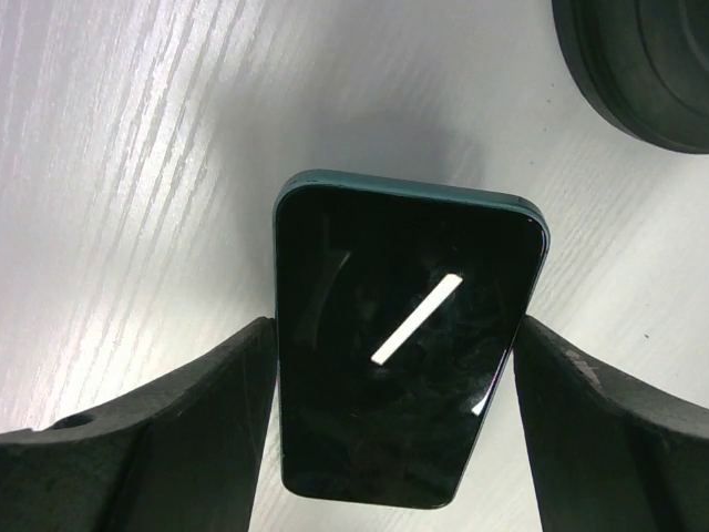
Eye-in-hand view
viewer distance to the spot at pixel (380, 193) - 0.116 meters.
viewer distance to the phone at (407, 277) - 0.129 meters.
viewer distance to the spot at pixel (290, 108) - 0.133 meters.
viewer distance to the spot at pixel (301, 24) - 0.124 meters.
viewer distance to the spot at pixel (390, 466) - 0.172 meters.
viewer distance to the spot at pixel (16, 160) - 0.135 meters.
